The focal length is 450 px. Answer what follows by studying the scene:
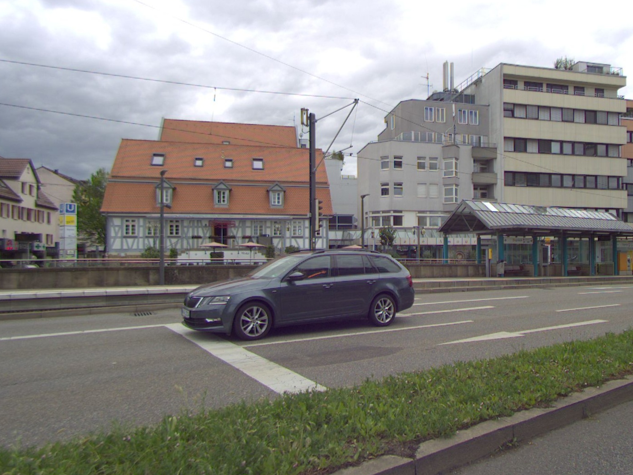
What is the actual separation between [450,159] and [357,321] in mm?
43688

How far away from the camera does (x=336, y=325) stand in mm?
8795

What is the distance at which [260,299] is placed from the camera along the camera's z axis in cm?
752

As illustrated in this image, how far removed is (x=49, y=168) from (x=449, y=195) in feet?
201

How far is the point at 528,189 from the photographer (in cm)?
5034

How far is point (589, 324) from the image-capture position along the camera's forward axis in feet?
27.5

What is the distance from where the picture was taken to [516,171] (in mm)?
51791

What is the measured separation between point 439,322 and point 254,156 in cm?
3631

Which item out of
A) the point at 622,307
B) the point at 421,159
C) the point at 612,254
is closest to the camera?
the point at 622,307

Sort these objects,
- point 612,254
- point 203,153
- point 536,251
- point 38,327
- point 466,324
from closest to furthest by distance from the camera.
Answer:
point 466,324, point 38,327, point 536,251, point 612,254, point 203,153

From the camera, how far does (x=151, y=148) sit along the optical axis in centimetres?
4259

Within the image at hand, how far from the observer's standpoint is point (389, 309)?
886 cm

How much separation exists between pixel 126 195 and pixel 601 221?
38.7m

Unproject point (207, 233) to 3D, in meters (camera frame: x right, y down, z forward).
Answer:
(-8.96, -0.31, 38.32)

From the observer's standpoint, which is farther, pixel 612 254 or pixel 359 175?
pixel 359 175

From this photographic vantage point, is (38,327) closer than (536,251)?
Yes

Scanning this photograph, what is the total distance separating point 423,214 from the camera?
4946 centimetres

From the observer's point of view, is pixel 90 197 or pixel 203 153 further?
pixel 90 197

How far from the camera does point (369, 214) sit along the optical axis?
1991 inches

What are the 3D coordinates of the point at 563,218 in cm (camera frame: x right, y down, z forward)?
(1856, -141, 3219)

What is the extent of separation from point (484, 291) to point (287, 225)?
81.5 feet

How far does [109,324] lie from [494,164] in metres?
48.7

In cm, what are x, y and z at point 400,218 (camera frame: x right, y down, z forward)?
(940, -206, 4916)
